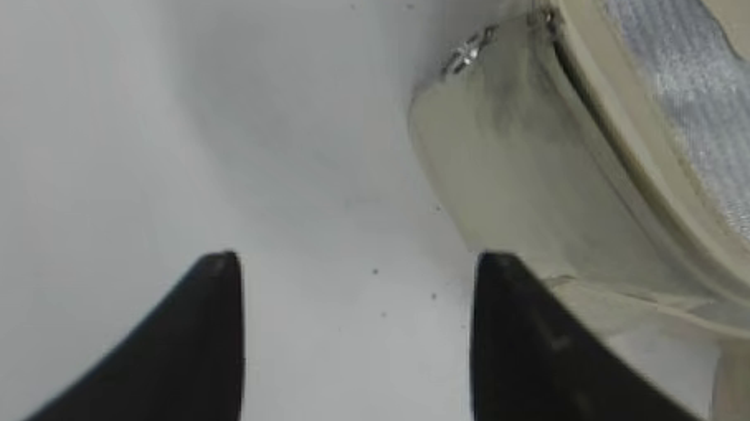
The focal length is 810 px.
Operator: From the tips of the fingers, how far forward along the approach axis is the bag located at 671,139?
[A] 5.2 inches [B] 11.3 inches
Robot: [A] 5.2 inches
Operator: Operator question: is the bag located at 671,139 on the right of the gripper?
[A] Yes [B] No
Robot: [A] Yes
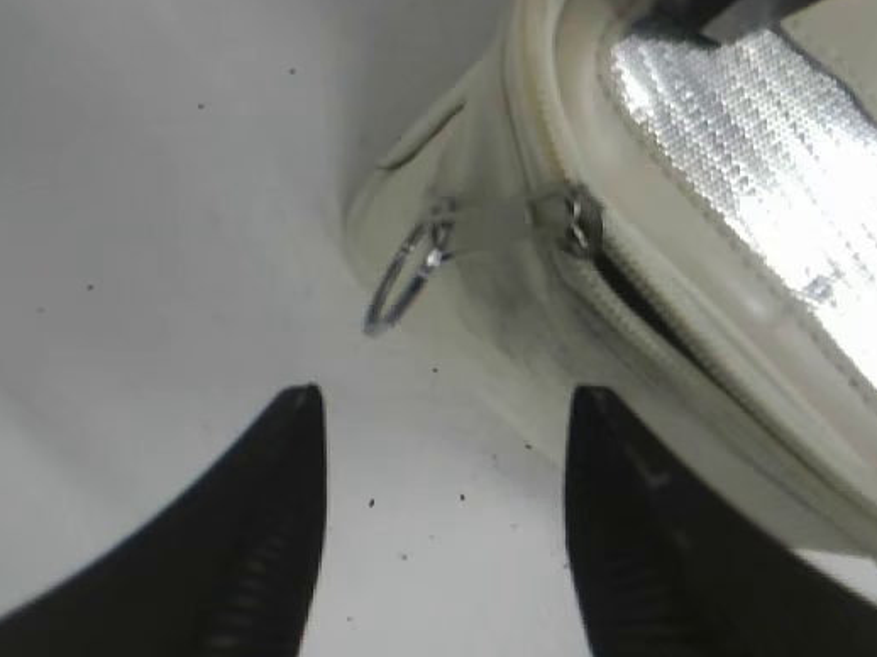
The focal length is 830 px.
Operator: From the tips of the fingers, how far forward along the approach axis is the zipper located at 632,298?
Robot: 0.9 inches
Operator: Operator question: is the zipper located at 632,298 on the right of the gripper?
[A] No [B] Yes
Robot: [B] Yes
